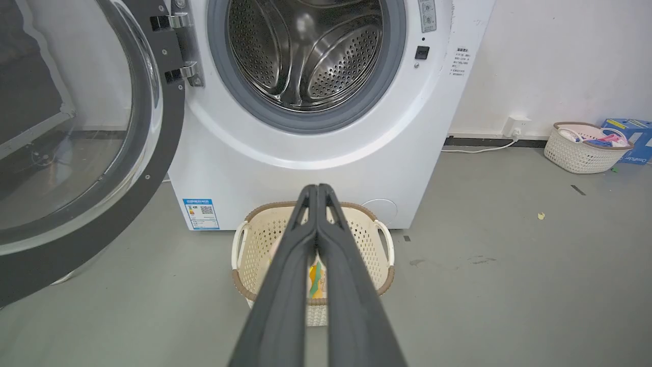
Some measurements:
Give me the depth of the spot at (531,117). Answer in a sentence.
The camera is separated from the spot at (531,117) by 1.123m.
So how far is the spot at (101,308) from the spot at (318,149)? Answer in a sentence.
The distance of the spot at (101,308) from the spot at (318,149) is about 0.586m.
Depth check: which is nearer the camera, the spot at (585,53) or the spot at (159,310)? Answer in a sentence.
In the depth comparison of the spot at (585,53) and the spot at (159,310), the closer one is the spot at (159,310).
